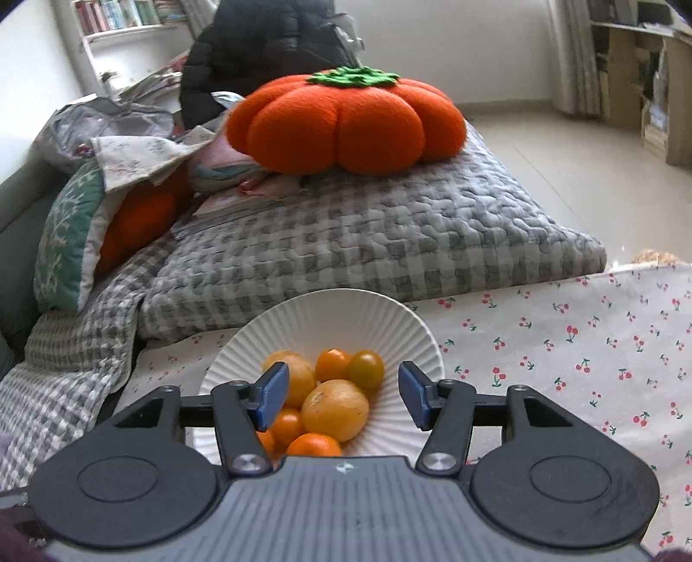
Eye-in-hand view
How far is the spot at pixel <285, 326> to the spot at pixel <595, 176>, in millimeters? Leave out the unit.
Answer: 1440
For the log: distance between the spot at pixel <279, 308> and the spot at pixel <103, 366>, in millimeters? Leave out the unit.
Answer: 299
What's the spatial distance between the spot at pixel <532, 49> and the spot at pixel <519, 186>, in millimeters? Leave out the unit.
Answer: 2076
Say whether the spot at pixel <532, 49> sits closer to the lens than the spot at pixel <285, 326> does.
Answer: nope
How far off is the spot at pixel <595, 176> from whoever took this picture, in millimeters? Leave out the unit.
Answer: 1001
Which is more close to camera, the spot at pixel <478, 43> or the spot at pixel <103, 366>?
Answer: spot at pixel <103, 366>
